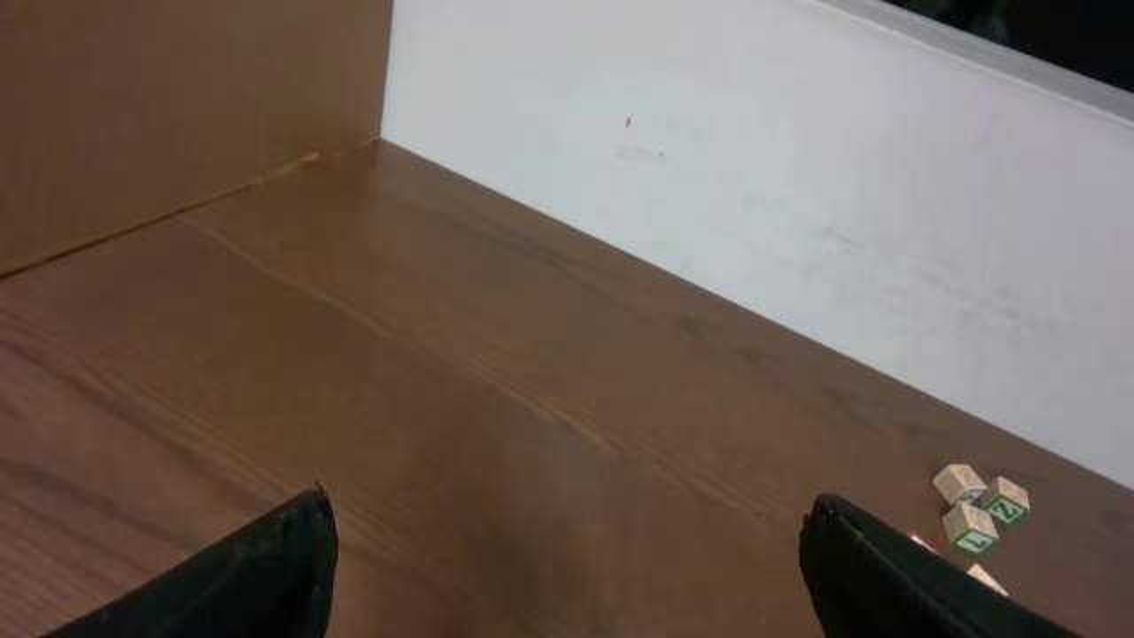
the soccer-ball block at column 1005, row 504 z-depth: 57cm
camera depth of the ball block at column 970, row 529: 53cm
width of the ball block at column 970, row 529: 4cm
